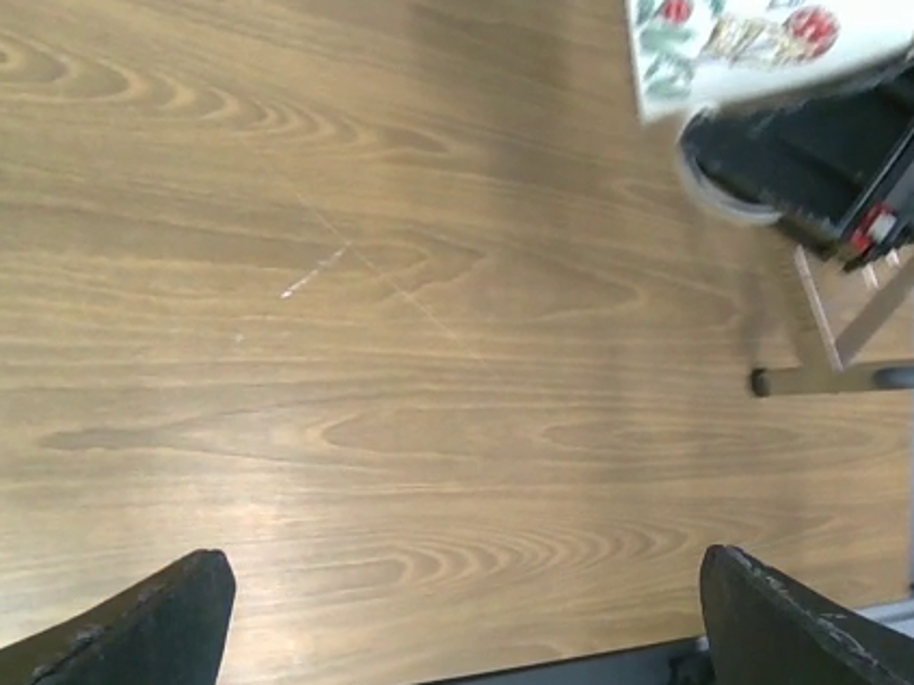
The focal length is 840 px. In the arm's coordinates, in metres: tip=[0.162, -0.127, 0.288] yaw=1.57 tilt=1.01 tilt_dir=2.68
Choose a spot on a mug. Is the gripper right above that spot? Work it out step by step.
Mug: at (737, 22)
Going straight down, the gripper lands at: (113, 489)
Gap right in the image ≈ 0.187 m
Gap up in the image ≈ 0.179 m
Image right, in the arm's axes = (cos(yaw), sin(yaw)) = (cos(1.57), sin(1.57)) = (0.001, 1.000)
Image up, in the arm's axes = (-sin(yaw), cos(yaw)) = (-1.000, 0.001)
Move = gap right · image right + gap up · image up = 0.187 · (0.001, 1.000) + 0.179 · (-1.000, 0.001) = (-0.179, 0.187) m
Goal = tip + move = (0.162, -0.127) + (-0.179, 0.187) = (-0.017, 0.060) m
Distance to move = √((-0.179)² + 0.187²) = 0.259 m
Lined up (within 0.02 m)? 0.259 ≥ 0.02, so no
